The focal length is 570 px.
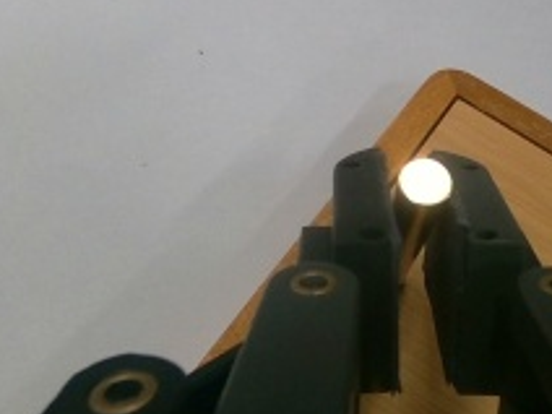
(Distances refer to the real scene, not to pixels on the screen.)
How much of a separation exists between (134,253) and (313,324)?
76 millimetres

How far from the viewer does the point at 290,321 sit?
0.068 m

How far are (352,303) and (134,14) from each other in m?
0.128

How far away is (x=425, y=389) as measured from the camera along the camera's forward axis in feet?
0.354

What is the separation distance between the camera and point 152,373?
66 mm

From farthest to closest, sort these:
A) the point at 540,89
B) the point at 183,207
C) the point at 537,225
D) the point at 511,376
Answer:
the point at 540,89
the point at 183,207
the point at 537,225
the point at 511,376

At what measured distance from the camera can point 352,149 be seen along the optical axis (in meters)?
0.151

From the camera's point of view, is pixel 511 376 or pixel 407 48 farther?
pixel 407 48

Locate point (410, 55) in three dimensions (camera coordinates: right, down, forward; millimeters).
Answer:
(41, -46, 168)

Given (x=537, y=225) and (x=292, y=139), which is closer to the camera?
(x=537, y=225)

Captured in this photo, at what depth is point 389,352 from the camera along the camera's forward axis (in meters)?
0.081

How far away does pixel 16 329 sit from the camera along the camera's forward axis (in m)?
0.125

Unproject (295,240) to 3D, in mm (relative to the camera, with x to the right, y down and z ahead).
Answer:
(5, 8, 137)

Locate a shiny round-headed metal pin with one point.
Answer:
[423, 180]

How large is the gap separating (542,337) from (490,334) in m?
0.017

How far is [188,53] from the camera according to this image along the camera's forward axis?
0.535ft

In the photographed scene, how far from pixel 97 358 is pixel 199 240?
33 mm

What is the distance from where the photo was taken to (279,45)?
0.166m
